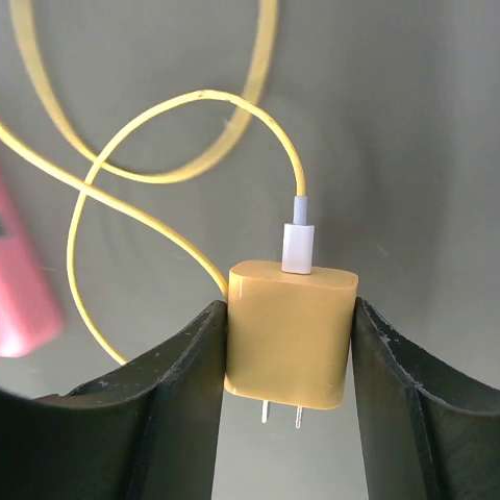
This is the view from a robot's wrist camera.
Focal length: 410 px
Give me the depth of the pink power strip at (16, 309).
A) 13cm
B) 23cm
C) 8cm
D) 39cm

B

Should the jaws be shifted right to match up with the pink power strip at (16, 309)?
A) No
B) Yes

A

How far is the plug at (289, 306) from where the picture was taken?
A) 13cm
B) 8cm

A

